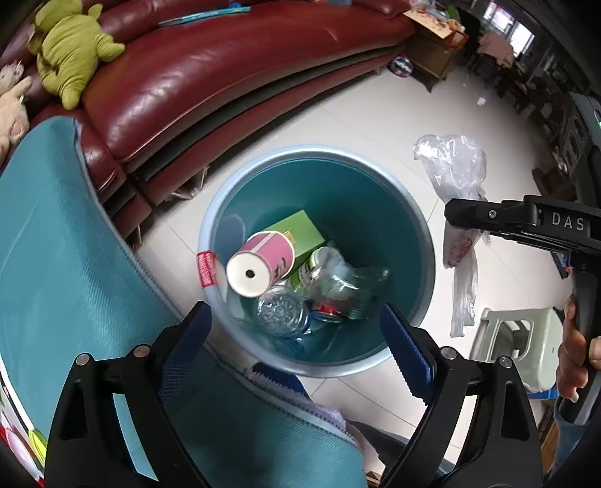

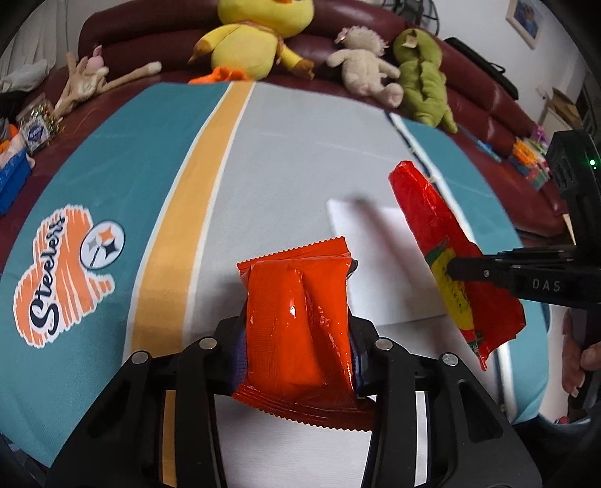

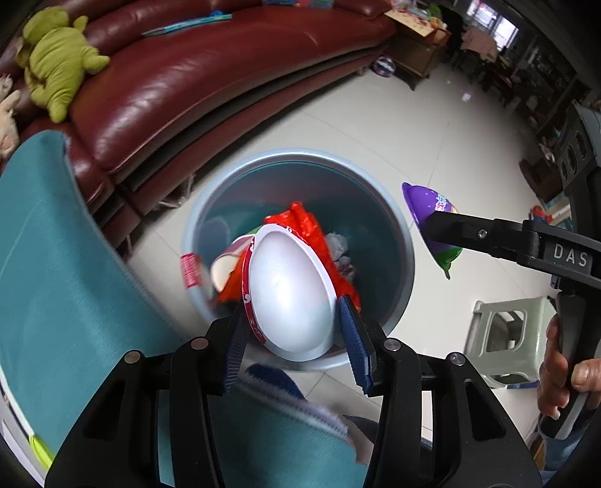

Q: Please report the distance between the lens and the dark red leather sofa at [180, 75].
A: 345 mm
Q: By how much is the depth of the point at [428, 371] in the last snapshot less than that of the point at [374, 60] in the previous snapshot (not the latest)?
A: 577 mm
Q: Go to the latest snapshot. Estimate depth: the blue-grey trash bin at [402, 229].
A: 232 mm
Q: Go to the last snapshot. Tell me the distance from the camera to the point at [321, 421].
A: 147 mm
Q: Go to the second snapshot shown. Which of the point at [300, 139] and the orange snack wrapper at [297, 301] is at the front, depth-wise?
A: the orange snack wrapper at [297, 301]
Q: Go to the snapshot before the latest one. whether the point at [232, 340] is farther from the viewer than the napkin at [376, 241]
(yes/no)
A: no
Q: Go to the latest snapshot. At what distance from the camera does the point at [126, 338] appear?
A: 113 mm
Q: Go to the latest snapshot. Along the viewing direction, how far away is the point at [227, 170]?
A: 229 mm
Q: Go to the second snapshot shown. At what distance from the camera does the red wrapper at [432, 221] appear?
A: 170 mm
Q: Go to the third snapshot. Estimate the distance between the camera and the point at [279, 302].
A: 107 mm
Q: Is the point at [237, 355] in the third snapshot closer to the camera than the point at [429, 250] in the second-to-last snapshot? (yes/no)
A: yes
